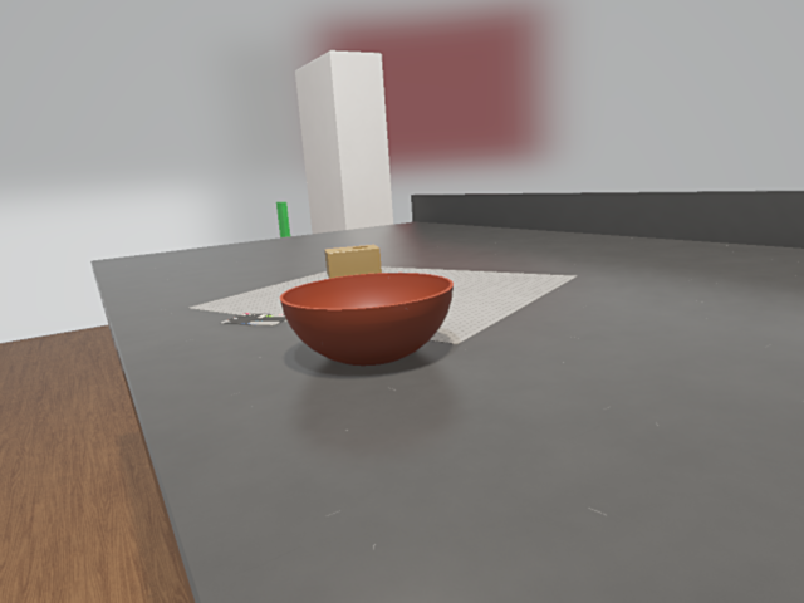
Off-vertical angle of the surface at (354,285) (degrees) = 11
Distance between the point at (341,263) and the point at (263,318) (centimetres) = 28.1
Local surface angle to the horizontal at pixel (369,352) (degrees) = 49
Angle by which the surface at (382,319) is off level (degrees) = 79
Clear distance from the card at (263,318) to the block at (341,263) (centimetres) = 24.1
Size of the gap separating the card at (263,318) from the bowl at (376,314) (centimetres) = 12.3
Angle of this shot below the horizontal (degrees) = 13
